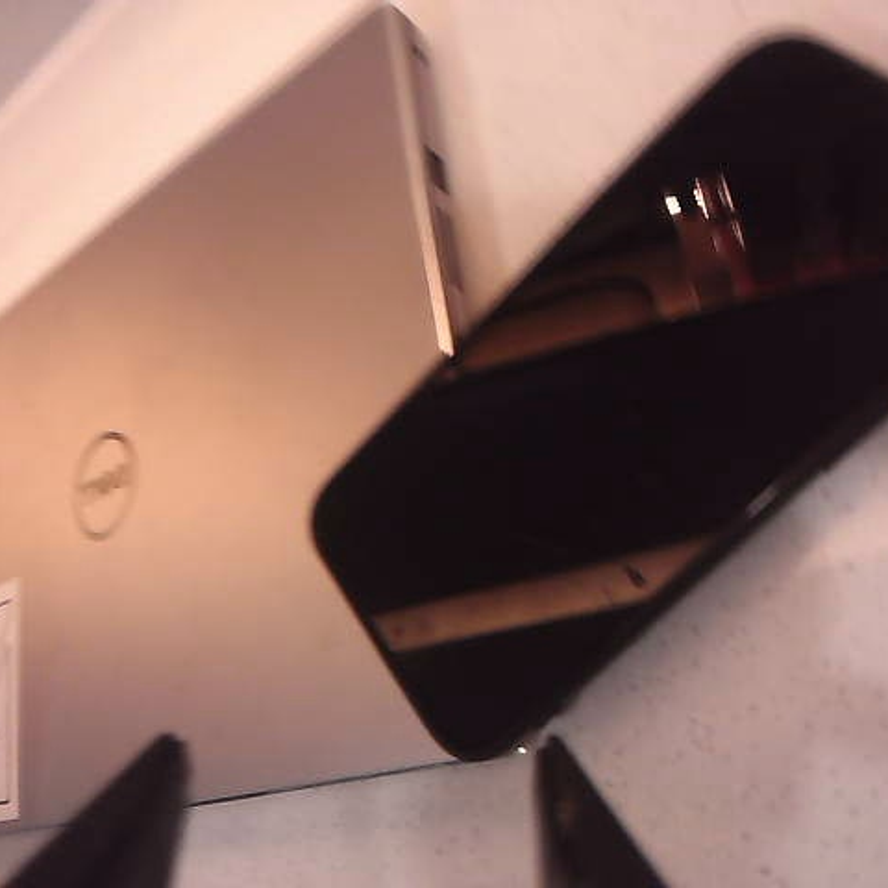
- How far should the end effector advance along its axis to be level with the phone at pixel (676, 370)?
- 10.1cm.
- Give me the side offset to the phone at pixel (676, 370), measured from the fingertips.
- Right by 5.6cm.
